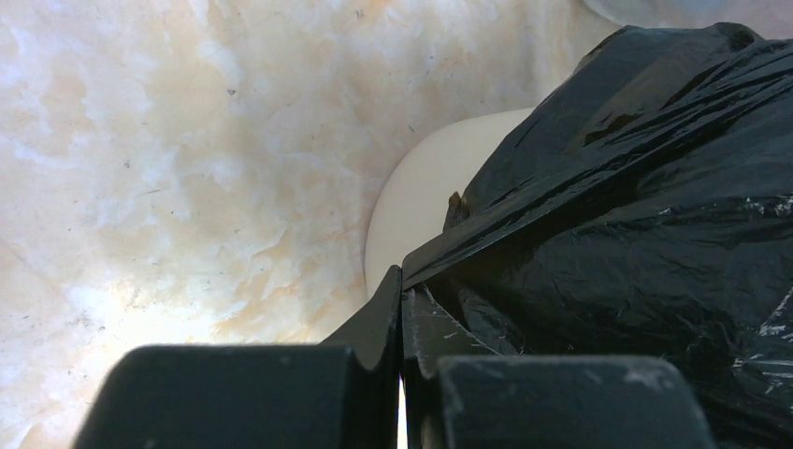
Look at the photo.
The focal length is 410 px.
The bagged bin at <642, 210> lies at roughly 122 mm from the camera.
Aligning the TCP with the bagged bin at <642, 210> requires a shift to the right.
